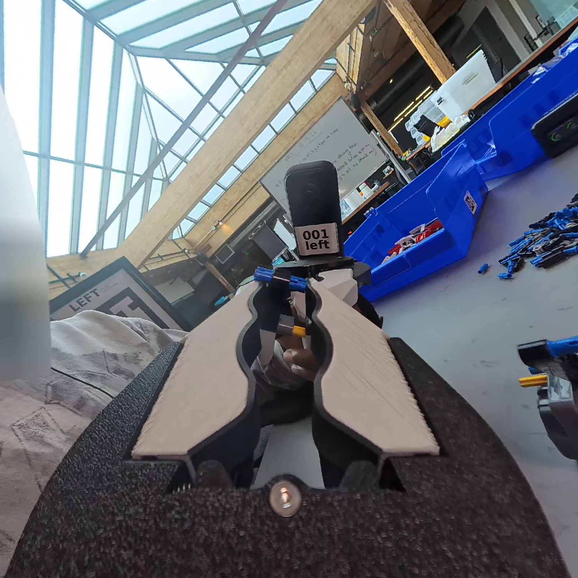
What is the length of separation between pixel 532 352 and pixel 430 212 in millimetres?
618

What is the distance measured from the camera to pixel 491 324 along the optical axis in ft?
0.793

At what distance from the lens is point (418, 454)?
0.199 feet

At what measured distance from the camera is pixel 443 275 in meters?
0.393

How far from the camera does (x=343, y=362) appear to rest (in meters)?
0.085

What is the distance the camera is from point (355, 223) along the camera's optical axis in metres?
3.214

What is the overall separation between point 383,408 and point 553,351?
2.55 inches

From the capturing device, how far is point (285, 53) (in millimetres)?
4778

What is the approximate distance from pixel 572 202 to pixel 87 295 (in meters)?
0.887

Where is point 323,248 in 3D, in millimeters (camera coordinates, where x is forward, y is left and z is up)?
(284, -33, 37)

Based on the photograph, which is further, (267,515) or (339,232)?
(339,232)

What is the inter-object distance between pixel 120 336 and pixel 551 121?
0.680 m

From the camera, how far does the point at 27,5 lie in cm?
361.7

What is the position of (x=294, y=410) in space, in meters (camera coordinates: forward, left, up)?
(0.343, -0.006, -0.149)

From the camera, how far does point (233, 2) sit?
16.929 ft

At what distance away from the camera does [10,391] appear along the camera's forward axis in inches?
9.38

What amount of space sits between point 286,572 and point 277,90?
5.791 metres

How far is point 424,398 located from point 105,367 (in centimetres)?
34.9

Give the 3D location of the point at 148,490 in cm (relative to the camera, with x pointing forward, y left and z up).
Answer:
(5.3, 2.7, -3.9)
